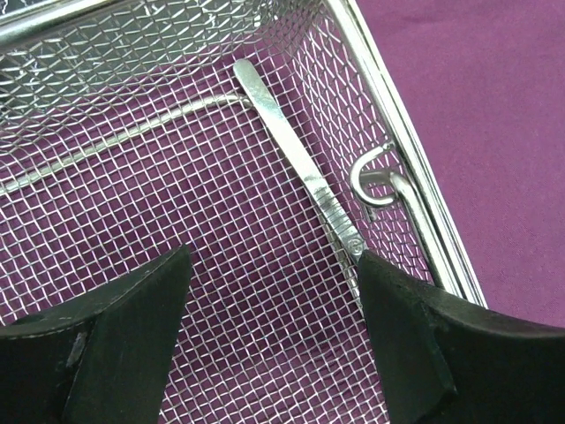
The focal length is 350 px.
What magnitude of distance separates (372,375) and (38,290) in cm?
15.4

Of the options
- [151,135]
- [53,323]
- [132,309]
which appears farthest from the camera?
[151,135]

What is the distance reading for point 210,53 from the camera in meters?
0.141

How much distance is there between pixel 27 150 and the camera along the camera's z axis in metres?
0.141

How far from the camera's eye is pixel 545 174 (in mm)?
173

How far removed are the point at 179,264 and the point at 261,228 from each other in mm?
39

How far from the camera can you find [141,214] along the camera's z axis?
0.148m

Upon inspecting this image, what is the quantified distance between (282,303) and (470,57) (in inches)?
5.83

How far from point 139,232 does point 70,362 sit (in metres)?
0.088

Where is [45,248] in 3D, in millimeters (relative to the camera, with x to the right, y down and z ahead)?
(-97, 14, 144)

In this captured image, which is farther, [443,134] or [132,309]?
[443,134]

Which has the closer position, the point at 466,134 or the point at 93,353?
the point at 93,353

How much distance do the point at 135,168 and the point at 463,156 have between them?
0.502ft

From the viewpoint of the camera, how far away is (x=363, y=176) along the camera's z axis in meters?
0.099

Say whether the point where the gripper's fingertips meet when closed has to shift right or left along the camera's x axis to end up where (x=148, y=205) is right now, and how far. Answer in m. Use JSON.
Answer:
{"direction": "left", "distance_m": 0.052}

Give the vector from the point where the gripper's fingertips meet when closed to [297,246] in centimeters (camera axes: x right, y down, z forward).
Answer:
(1.1, -0.5, 0.8)

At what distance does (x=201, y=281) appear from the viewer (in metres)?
0.153

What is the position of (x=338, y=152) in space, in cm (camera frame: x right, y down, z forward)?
(2.7, -2.7, 14.9)

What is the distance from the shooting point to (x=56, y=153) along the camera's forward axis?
0.469 feet

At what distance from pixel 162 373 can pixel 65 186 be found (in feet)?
0.289

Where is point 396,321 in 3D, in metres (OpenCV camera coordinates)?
(0.035, 0.031, 0.100)

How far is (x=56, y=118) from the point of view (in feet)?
0.453

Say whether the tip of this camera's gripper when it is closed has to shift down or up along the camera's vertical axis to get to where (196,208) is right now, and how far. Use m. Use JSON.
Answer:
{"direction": "up", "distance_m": 0.022}

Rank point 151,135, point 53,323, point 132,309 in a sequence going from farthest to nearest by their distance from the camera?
point 151,135 > point 132,309 > point 53,323

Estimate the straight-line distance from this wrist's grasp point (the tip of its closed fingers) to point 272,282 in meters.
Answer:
0.014

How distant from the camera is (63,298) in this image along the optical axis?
0.146m
